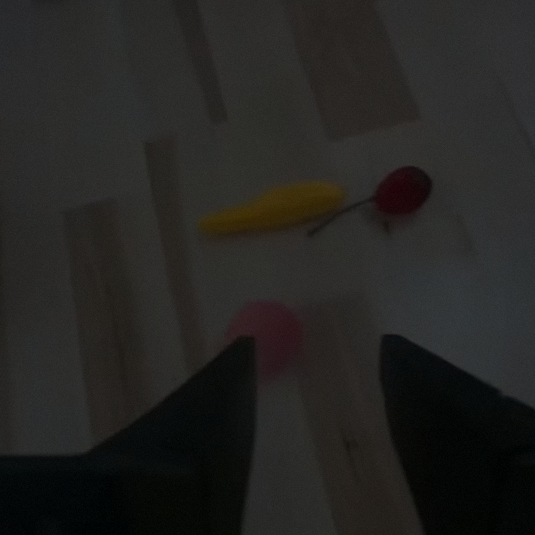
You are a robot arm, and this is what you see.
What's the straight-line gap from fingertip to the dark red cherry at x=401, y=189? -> 11.4 cm
